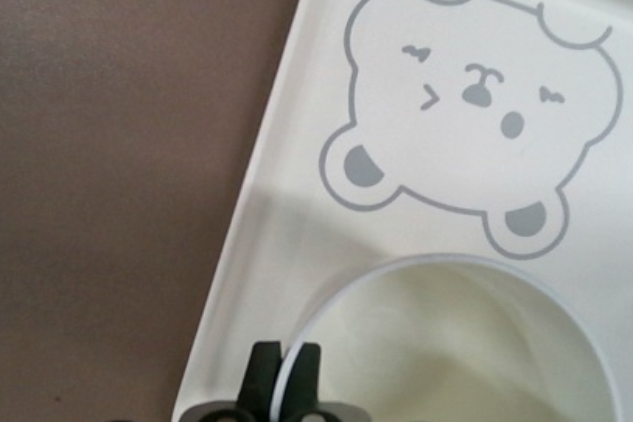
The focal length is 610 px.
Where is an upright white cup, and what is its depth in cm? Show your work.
Pixel: (473, 369)
Edges: (321, 312), (617, 418)
Apparent size = √((617 − 321)² + (418 − 312)²) = 314 px
Real size ≈ 9.5 cm
Depth = focal length × real size / apparent size = 610 × 9.5 / 314 = 18.5 cm
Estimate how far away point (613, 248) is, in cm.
22.3
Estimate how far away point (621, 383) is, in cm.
22.7
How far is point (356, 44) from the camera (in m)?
0.21
